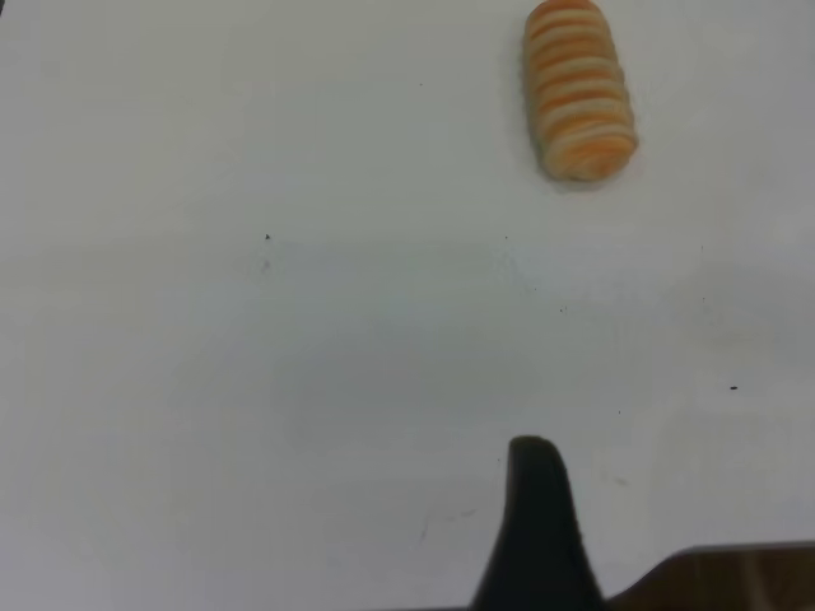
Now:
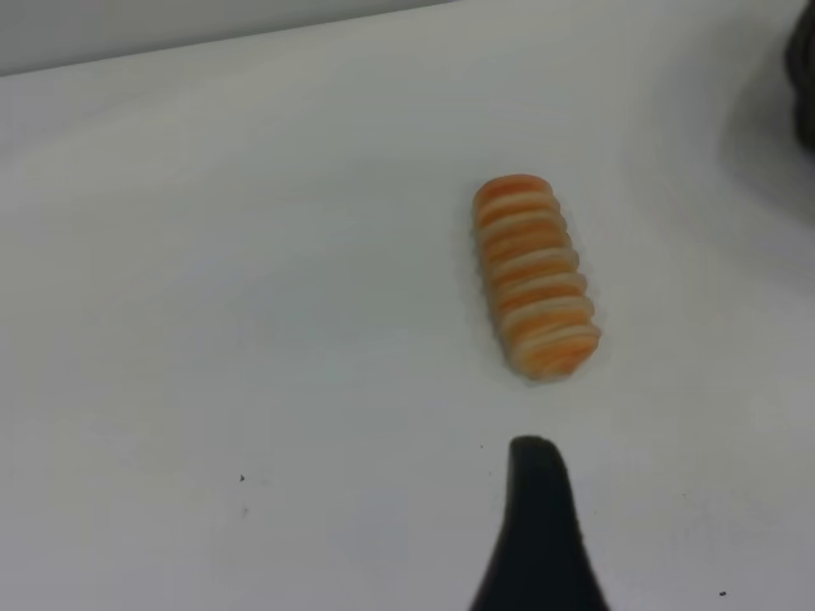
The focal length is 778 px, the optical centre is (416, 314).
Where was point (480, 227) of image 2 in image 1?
[530, 41]
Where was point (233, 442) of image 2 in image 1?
[264, 209]
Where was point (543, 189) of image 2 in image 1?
[595, 11]
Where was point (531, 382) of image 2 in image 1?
[564, 189]
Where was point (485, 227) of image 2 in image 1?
[535, 39]
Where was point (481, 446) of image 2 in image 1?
[507, 238]
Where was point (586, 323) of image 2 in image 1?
[625, 126]
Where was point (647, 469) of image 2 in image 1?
[670, 273]
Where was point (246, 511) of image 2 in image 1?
[269, 268]
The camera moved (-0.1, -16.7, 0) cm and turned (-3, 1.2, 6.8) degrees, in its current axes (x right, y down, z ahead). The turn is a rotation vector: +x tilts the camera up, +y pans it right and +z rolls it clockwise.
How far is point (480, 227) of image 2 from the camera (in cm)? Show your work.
Match in image 1: (530, 41)
Lens distortion: small
Without the rotation = (530, 41) rotated by (3, -1.2, -6.8) degrees = (479, -16)
Shift in y = -16 - 227 = -243 px
Pixels from centre = -16 - 314 = -330 px
Depth = (focal length · move down - pixels from centre · move ahead) / shift = (778 · (-16.7) - (-330) · 0) / (-243) = (-12992.6 - 0) / (-243) = -12992.6 / (-243) = 53.5 cm
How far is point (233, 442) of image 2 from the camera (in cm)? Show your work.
Match in image 1: (264, 209)
Lens distortion: small
Without the rotation = (264, 209) rotated by (3, -1.2, -6.8) degrees = (232, 187)
Shift in y = 187 - 442 = -255 px
Pixels from centre = 187 - 314 = -127 px
Depth = (focal length · move down - pixels from centre · move ahead) / shift = (778 · (-16.7) - (-127) · 0) / (-255) = (-12992.6 - 0) / (-255) = -12992.6 / (-255) = 51.0 cm
